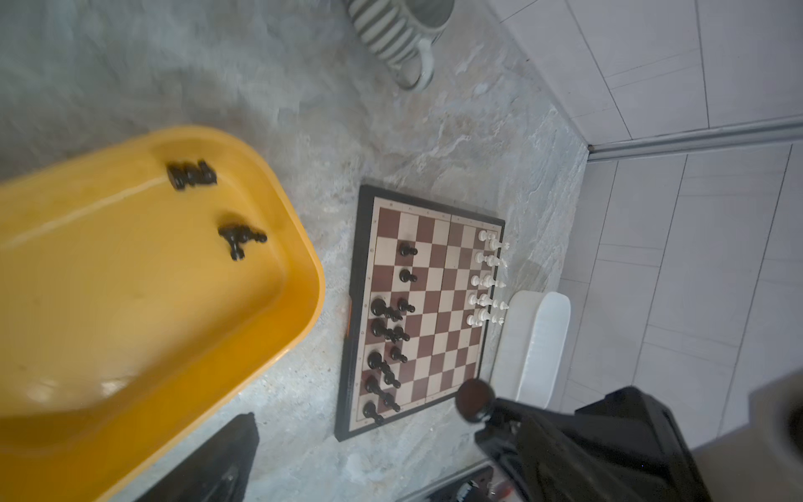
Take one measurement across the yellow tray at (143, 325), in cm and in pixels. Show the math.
True size: about 19.6 cm
Opposite edges: (162, 131), (162, 453)
Size in the image = 453 - 131 = 322 px
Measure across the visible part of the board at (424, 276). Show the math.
True size: about 28.7 cm
Opposite edges: (410, 413), (432, 202)
Size in the image = sqrt((432 - 410)^2 + (413 - 202)^2) = 212 px
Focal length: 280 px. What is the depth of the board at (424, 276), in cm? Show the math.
Depth = focal length * true size / size in the image = 280 * 28.7 / 212 = 37.9 cm
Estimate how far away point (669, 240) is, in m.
0.617
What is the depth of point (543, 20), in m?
0.437
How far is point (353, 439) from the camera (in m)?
0.376
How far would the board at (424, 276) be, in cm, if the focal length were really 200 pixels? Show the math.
Depth = focal length * true size / size in the image = 200 * 28.7 / 212 = 27.1 cm
